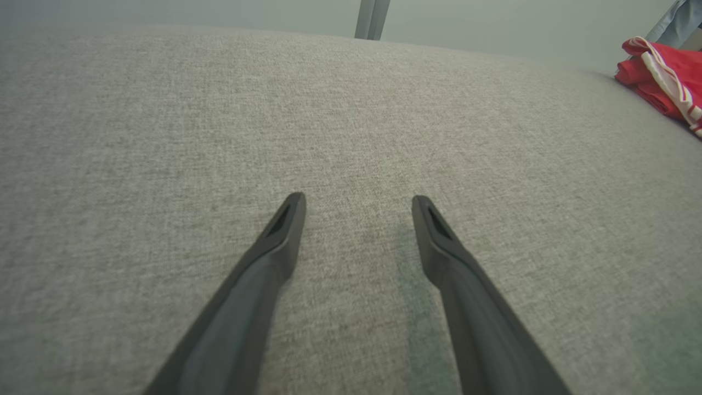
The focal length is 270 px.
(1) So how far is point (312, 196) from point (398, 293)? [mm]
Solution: My estimate is 50 mm.
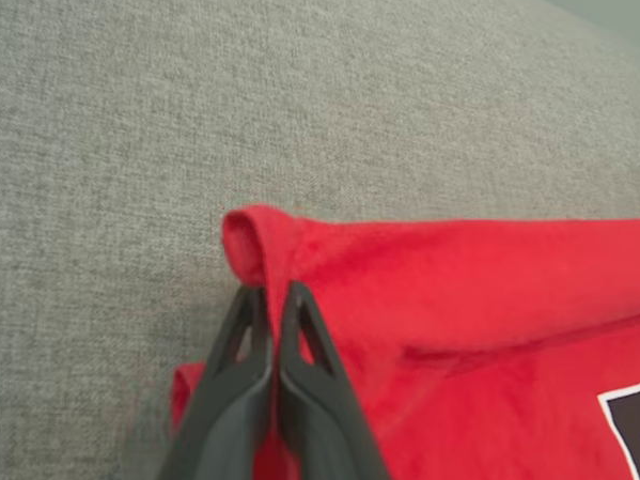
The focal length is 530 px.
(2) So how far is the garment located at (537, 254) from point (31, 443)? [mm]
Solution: My estimate is 156 mm.
